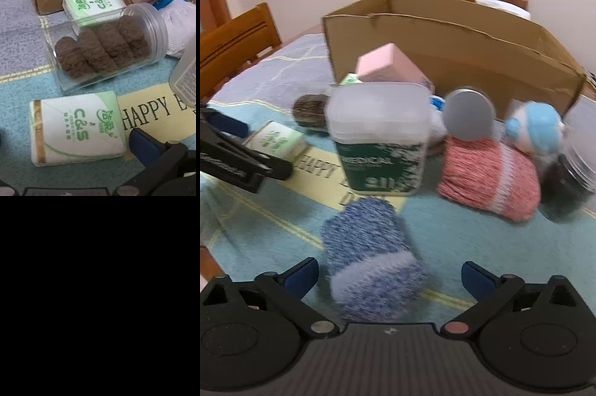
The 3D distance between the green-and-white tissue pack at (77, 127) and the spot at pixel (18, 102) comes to 56 mm.
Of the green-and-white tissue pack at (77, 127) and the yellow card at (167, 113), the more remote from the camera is the yellow card.
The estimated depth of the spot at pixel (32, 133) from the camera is 131 mm.
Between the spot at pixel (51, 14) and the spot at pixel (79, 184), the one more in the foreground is the spot at pixel (79, 184).
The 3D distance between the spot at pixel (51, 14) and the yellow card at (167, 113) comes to 144 mm.
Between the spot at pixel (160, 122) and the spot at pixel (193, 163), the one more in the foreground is the spot at pixel (193, 163).
